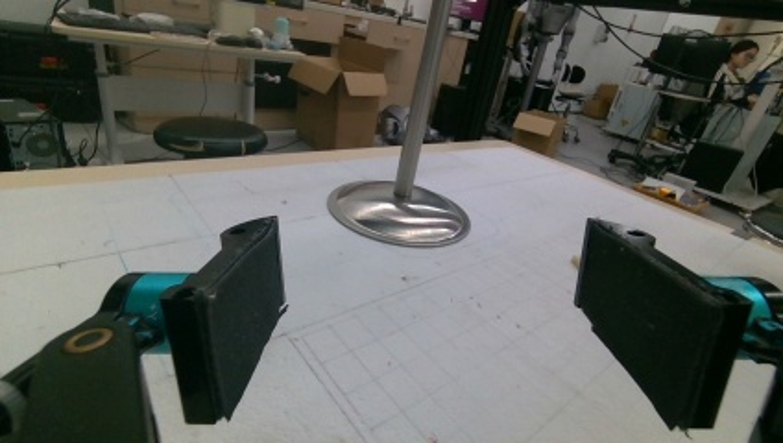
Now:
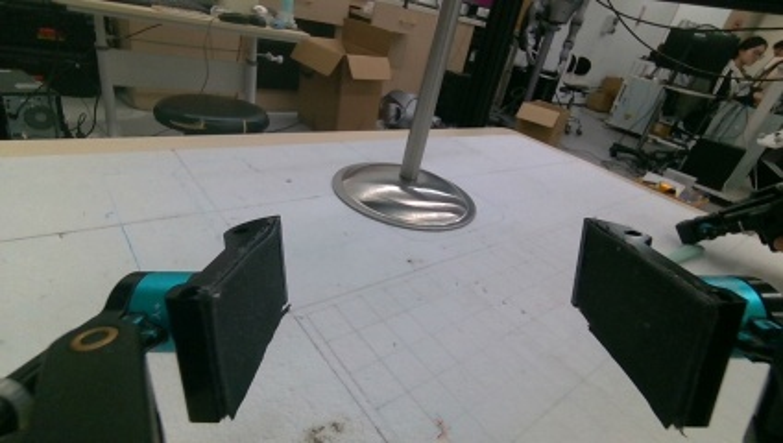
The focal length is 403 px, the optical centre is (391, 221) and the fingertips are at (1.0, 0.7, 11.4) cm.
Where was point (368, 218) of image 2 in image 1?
[363, 237]
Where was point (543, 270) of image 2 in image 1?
[538, 283]
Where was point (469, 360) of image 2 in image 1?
[464, 377]
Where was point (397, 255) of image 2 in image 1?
[392, 273]
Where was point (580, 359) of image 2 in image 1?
[576, 371]
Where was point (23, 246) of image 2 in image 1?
[22, 277]
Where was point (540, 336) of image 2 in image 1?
[535, 350]
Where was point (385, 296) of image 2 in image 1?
[379, 314]
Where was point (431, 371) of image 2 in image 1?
[425, 390]
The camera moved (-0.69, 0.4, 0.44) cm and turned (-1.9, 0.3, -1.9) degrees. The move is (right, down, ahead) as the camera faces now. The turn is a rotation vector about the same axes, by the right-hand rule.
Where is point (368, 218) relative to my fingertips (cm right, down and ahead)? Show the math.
Same point in image 1: (363, 237)
Lens distortion: small
Corrected for the turn = (363, 237) rotated by (1.9, -0.3, 1.9) degrees = (361, 223)
Shift in x = 361 - 368 = -7 px, too small to triangulate
Depth by eye: about 35.6 cm
Right of the camera = (x - centre x) * depth / focal length = (368 - 391) * 35.6 / 403 = -2.0 cm
Down from the camera = (y - centre y) * depth / focal length = (218 - 221) * 35.6 / 403 = -0.3 cm
Offset = (right, down, depth) - fingertips = (-2.0, -0.3, 35.6) - (1.0, 0.7, 11.4) = (-3.0, -1.0, 24.2) cm
If I closed now, would that point be between the fingertips? no
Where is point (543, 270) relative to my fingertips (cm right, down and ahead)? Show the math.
Same point in image 1: (538, 283)
Lens distortion: small
Corrected for the turn = (538, 283) rotated by (1.9, -0.3, 1.9) degrees = (533, 274)
Shift in x = 533 - 543 = -10 px
Pixels from centre = 533 - 391 = 142 px
Depth = (focal length * move right - pixels from centre * move ahead) / shift = (403 * (-0.69) - 142 * 0.44) / (-10) = (-278.07 - 62.48) / (-10) = -340.55 / (-10) = 34.1 cm
Right of the camera = (x - centre x) * depth / focal length = (543 - 391) * 34.1 / 403 = 12.9 cm
Down from the camera = (y - centre y) * depth / focal length = (270 - 221) * 34.1 / 403 = 4.1 cm
Offset = (right, down, depth) - fingertips = (12.9, 4.1, 34.1) - (1.0, 0.7, 11.4) = (11.9, 3.4, 22.7) cm
If I closed now, would that point be between the fingertips? no
